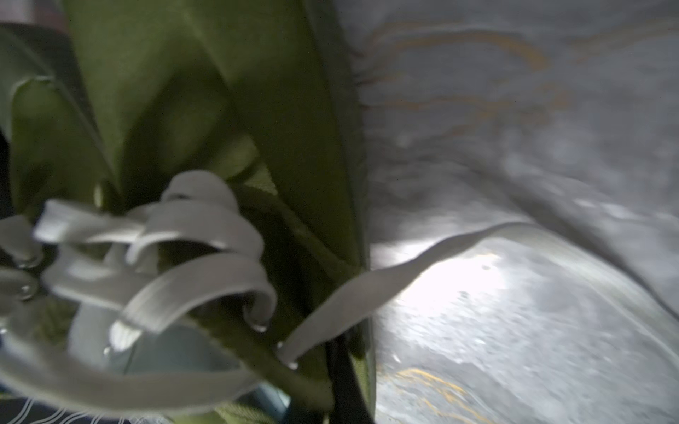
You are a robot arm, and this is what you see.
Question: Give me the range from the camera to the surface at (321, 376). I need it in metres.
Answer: The distance from the camera to the surface at (321, 376) is 0.070 m.

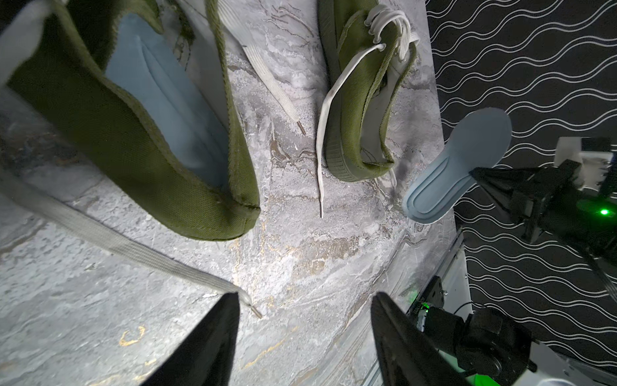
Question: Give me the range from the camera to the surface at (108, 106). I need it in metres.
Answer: The distance from the camera to the surface at (108, 106) is 0.108 m.

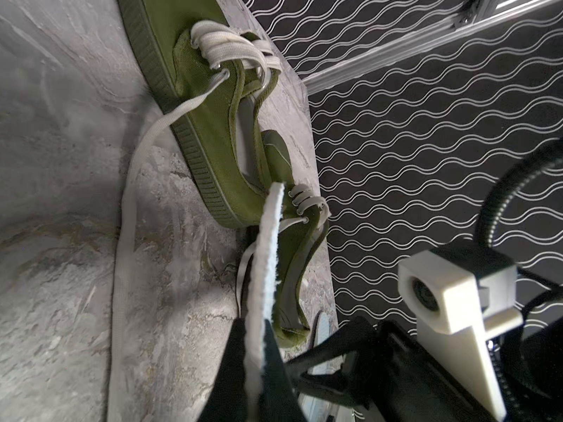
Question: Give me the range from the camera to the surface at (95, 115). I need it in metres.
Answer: The distance from the camera to the surface at (95, 115) is 0.143 m.

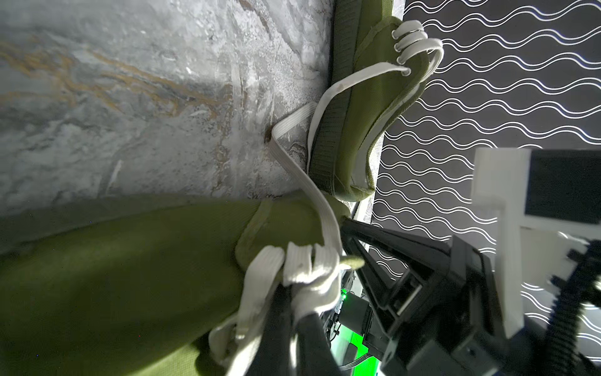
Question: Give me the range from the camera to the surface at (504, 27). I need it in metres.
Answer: The distance from the camera to the surface at (504, 27) is 0.451 m.

